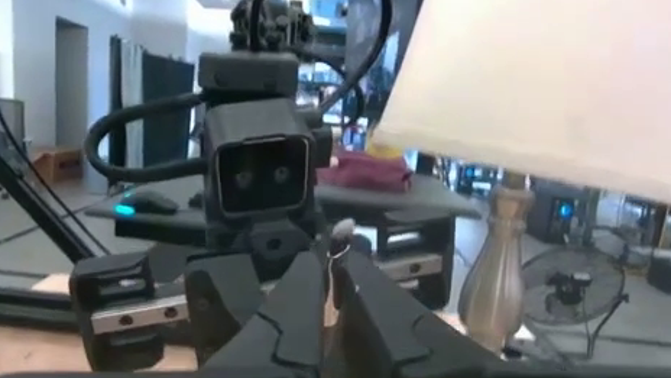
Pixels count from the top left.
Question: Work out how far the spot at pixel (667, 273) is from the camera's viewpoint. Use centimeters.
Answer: Approx. 358.9 cm

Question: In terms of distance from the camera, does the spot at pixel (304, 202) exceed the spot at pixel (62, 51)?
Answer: No

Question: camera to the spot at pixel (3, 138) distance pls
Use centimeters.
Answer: Approx. 52.5 cm

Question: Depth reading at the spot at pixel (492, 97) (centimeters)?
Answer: Approx. 33.8 cm

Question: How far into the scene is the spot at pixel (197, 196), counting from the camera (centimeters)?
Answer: Approx. 99.5 cm

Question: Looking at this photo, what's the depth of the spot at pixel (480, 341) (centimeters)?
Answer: Approx. 45.4 cm

